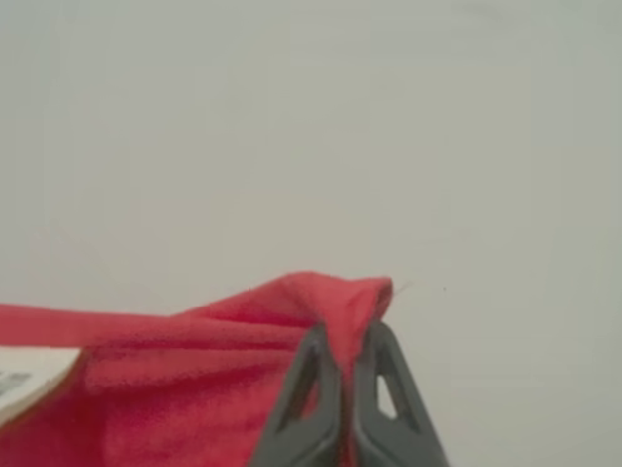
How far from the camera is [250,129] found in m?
0.399

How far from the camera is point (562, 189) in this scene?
338 mm

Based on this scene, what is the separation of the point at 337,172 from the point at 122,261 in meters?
0.152

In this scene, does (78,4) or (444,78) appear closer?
(444,78)

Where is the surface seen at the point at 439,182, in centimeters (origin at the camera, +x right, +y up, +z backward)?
(7.4, 3.0, -35.4)

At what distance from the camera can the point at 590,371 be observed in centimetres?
32.6

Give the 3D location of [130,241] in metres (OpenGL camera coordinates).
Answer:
(-0.115, -0.006, -0.412)

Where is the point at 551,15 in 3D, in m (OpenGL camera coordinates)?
(0.138, 0.124, -0.358)

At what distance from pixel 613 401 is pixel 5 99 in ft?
1.389

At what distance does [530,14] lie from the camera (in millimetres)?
361

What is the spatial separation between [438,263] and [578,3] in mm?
168

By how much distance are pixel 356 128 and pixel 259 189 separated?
2.76 inches

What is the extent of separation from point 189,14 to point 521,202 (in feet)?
0.773

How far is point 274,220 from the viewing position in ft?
1.265

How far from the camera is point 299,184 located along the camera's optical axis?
38.4 cm

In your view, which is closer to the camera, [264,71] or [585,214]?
[585,214]

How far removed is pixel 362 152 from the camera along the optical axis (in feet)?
1.225

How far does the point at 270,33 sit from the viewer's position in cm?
39.9

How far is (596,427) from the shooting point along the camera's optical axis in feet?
1.059

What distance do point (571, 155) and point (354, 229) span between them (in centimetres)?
12.9

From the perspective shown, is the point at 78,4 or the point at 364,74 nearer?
the point at 364,74

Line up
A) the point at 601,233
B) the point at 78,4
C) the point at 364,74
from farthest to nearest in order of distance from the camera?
the point at 78,4
the point at 364,74
the point at 601,233

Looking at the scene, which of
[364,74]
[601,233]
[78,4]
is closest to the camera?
[601,233]
